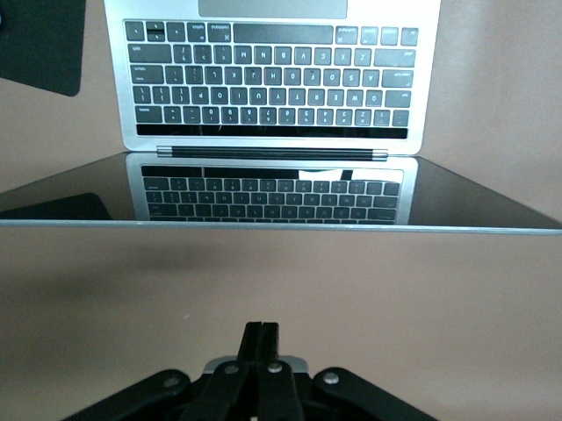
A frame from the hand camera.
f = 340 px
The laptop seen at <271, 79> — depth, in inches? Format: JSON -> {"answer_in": 12.9}
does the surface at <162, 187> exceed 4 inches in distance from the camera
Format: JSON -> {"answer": true}
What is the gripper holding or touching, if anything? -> Nothing that can be seen
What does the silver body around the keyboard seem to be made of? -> Metal, probably aluminium
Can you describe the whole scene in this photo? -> An open silver laptop with dark keys sits on a plain beige surface, seen from above and behind its tilted screen edge, with the keyboard reflected in the glossy screen. Part of a dark, flat mat-like item is at the upper left, and a black gripper is at the bottom edge.
